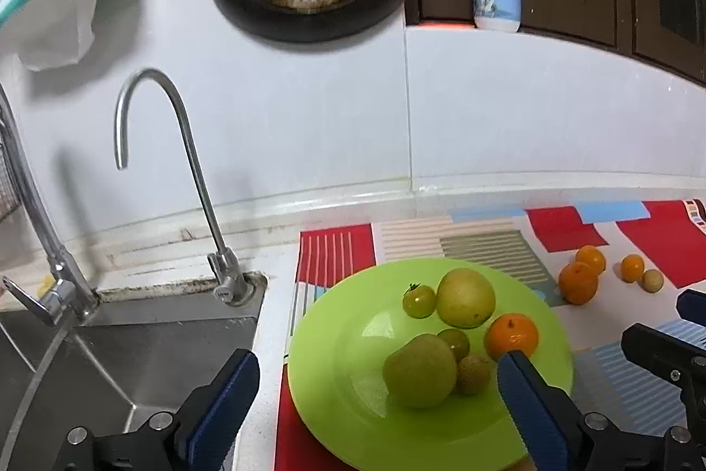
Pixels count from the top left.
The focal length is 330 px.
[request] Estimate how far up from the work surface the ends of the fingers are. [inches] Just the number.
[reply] 4.3
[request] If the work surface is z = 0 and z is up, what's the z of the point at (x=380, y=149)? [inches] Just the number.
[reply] 3.6
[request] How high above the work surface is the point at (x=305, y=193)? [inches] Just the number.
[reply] 1.8
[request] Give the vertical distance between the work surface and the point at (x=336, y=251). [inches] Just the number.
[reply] 0.0
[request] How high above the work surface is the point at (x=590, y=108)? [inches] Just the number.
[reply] 6.1
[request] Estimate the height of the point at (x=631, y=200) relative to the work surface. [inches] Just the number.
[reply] 0.7
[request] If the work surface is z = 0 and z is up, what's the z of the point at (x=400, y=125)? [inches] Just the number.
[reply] 4.8
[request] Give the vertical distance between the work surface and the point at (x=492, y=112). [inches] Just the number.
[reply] 5.4
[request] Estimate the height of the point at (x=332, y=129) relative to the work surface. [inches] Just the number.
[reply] 4.8
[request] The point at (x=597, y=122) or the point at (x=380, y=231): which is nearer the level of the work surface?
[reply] point at (x=380, y=231)
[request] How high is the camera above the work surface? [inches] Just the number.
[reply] 8.5
